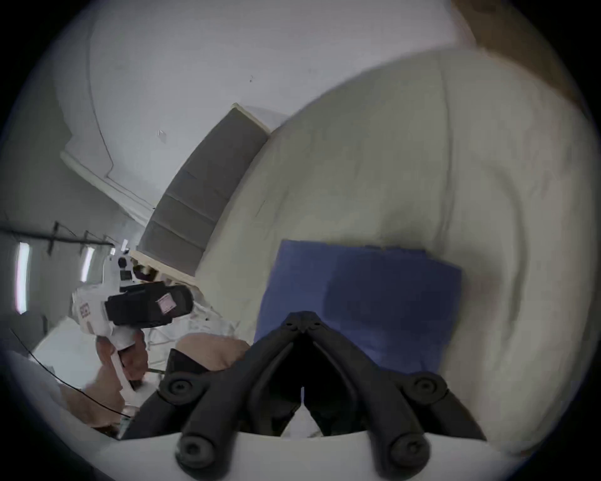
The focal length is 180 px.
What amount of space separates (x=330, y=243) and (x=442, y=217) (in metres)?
0.151

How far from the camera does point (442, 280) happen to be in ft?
0.382

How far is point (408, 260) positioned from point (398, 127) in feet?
0.843

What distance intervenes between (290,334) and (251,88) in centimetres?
136.1

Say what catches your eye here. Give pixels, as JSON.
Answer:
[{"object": "cloth", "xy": [357, 292]}]

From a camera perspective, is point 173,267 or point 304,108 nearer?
point 173,267

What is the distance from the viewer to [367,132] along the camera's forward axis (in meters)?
0.308

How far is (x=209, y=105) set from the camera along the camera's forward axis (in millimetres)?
1035

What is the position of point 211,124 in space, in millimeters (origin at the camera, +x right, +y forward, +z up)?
(-791, 1237, 1041)

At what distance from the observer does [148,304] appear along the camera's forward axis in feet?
0.467

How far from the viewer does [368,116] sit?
1.101 feet

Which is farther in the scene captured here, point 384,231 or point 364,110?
point 364,110

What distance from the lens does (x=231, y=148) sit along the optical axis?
99.0 centimetres

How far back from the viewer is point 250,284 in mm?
372

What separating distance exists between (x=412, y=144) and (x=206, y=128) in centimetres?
175.6

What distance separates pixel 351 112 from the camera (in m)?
0.404

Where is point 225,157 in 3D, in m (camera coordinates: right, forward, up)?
(-0.466, 0.967, 0.517)

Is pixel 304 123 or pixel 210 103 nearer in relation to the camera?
pixel 304 123
